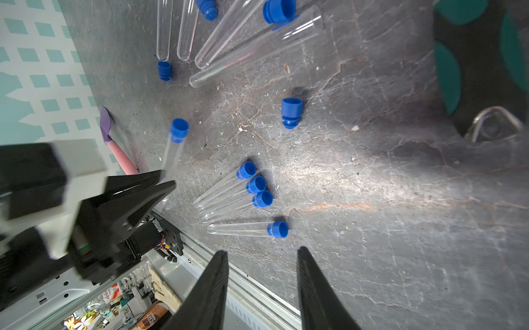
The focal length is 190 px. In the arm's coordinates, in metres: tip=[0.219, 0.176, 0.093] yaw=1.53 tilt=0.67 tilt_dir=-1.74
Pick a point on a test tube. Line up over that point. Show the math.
Test tube: pixel (259, 229)
Where the gripper would land: (324, 192)
Gap right in the picture ≈ -0.072 m
Gap up in the picture ≈ -0.079 m
Picture right, in the arm's axes = (cos(yaw), sin(yaw)) = (cos(1.53), sin(1.53)) = (0.041, 0.999)
Picture up, in the arm's axes = (-sin(yaw), cos(yaw)) = (-0.999, 0.041)
Move = gap right × picture right + gap up × picture up = -0.072 × (0.041, 0.999) + (-0.079) × (-0.999, 0.041) = (0.076, -0.075) m
Goal = tip + move = (0.219, 0.176) + (0.076, -0.075) = (0.295, 0.101) m
Distance to move = √(0.076² + (-0.075)²) = 0.107 m
Lined up already (within 0.02 m)? 0.107 ≥ 0.02, so no
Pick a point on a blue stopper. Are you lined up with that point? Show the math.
Blue stopper: pixel (278, 228)
Where the gripper would land: (324, 192)
Gap right in the picture ≈ -0.037 m
Gap up in the picture ≈ -0.050 m
Picture right, in the arm's axes = (cos(yaw), sin(yaw)) = (cos(1.53), sin(1.53)) = (0.041, 0.999)
Picture up, in the arm's axes = (-sin(yaw), cos(yaw)) = (-0.999, 0.041)
Move = gap right × picture right + gap up × picture up = -0.037 × (0.041, 0.999) + (-0.050) × (-0.999, 0.041) = (0.048, -0.039) m
Goal = tip + move = (0.219, 0.176) + (0.048, -0.039) = (0.267, 0.137) m
Distance to move = √(0.048² + (-0.039)²) = 0.062 m
Lined up (within 0.02 m)? 0.062 ≥ 0.02, so no
